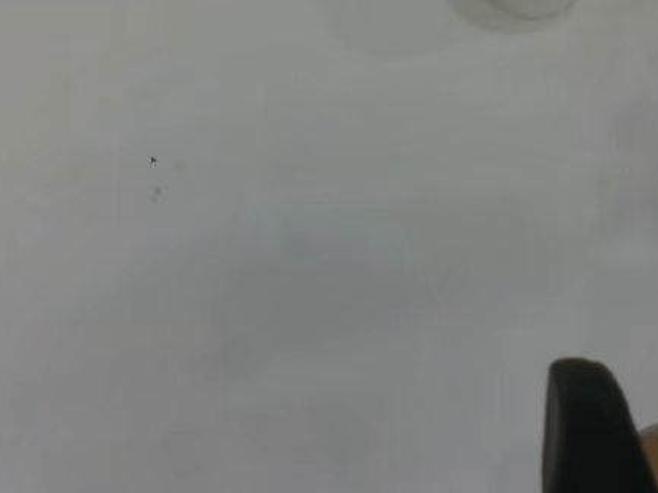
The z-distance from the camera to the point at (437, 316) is 19.6 in.
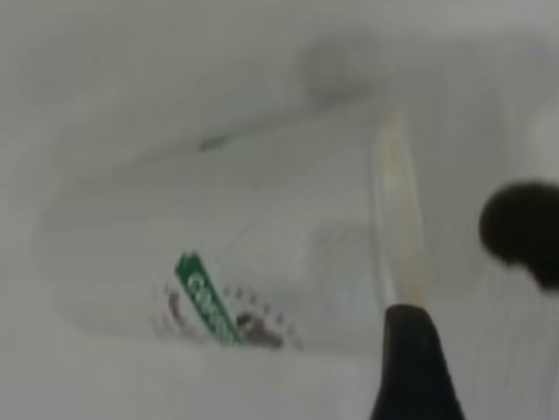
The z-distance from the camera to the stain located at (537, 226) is 10.4 in.
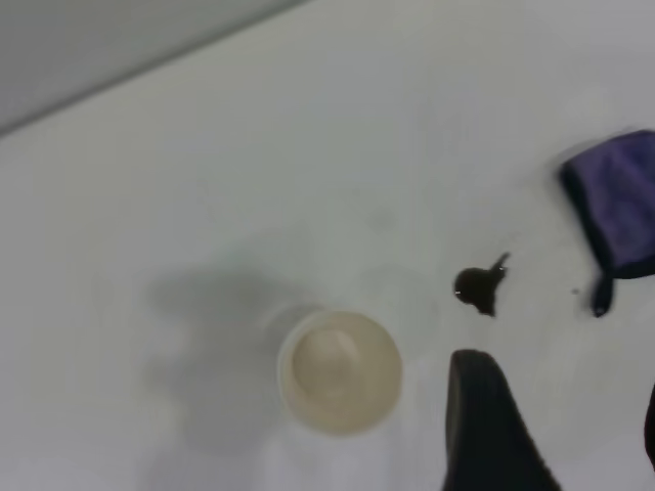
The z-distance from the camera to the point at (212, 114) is 21.1 in.
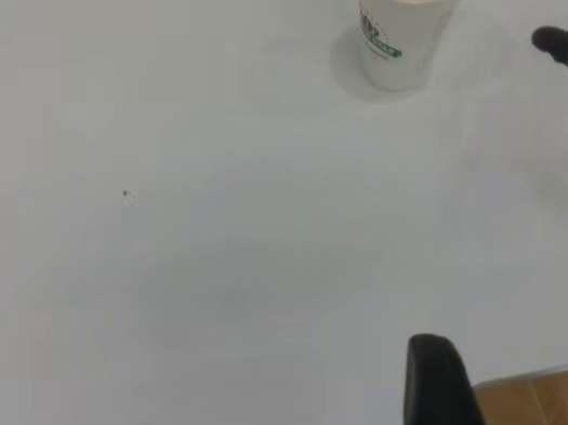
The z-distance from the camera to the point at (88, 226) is 21.2 in.
